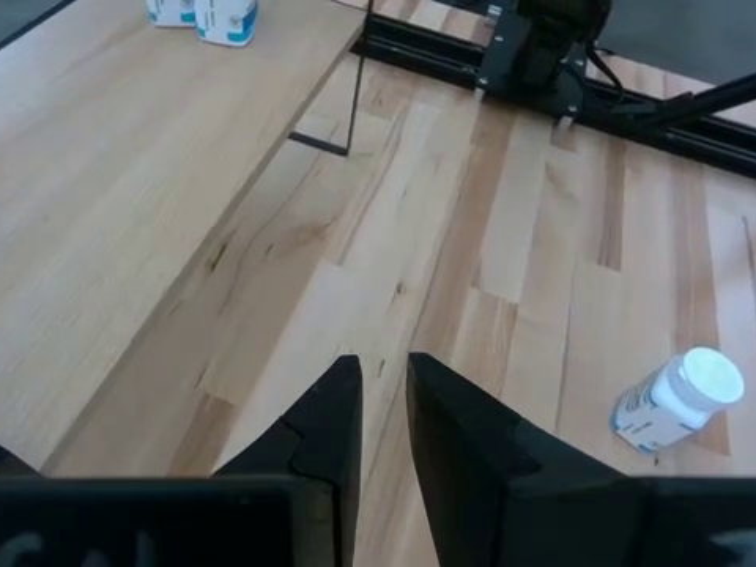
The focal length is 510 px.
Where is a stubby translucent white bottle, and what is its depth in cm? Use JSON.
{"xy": [665, 408], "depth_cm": 33.9}
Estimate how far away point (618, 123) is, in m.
0.595
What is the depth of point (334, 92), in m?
0.592
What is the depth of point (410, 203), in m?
0.502
